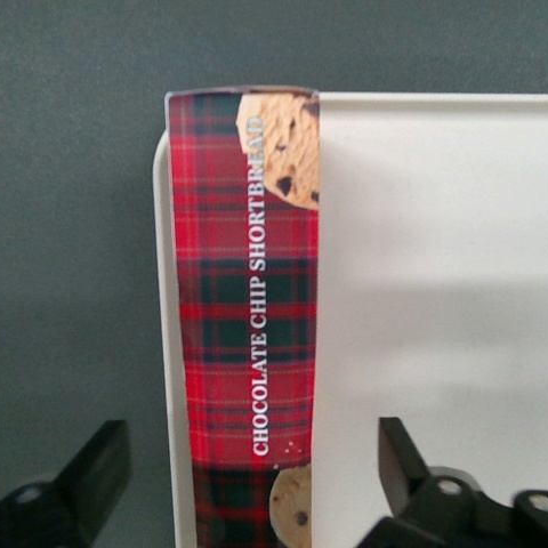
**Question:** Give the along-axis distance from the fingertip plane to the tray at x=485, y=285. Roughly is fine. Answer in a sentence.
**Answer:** I'd say 59 mm.

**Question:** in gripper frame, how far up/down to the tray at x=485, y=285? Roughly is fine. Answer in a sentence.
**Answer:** The TCP, moving up or down in the gripper's frame to center on the tray at x=485, y=285, needs to go 40 mm up.

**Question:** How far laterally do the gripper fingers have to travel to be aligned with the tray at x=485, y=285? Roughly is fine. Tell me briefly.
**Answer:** Around 112 mm to the right.

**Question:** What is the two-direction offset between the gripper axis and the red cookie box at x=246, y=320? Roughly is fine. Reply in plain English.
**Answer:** 0 mm to the left and 41 mm up to line up with the red cookie box at x=246, y=320.

